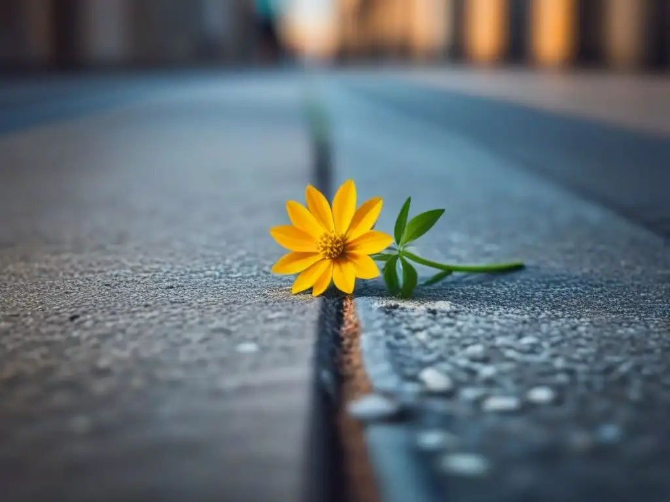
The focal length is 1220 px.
I'm wondering whether the yellow daisy-like flower at x=330, y=241 is less wide than 3 centimeters.
[A] Yes
[B] No
B
I'm wondering whether the flower petal at x=344, y=206 is less wide than 2 centimeters.
[A] Yes
[B] No
A
From the image, estimate how long the speck of white stone at x=373, y=408 really is.
[A] 1.3 centimeters
[B] 2.3 centimeters
[C] 4.2 centimeters
A
Check the length of the small pebble at x=465, y=465.
[A] 2.2 centimeters
[B] 4.2 centimeters
[C] 1.1 centimeters
C
Before I go further, how long is the flower petal at x=344, y=206?
[A] 4.7 centimeters
[B] 7.8 centimeters
[C] 2.9 centimeters
[D] 1.7 centimeters
D
At what distance from the camera does the green leaf at x=420, y=225 appear?
[A] 38.4 centimeters
[B] 73.7 centimeters
[C] 141.4 centimeters
A
Okay, and how long is the green leaf at x=420, y=225 in centimetres?
1.7 centimeters
